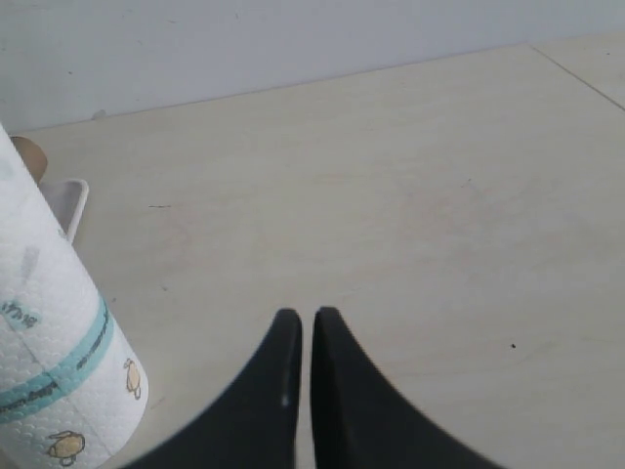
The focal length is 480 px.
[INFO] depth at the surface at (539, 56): 62.8 cm
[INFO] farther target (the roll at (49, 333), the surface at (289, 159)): the surface at (289, 159)
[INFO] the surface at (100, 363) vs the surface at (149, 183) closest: the surface at (100, 363)
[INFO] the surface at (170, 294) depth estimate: 37.0 cm
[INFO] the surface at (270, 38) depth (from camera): 61.9 cm
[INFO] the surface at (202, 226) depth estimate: 43.3 cm
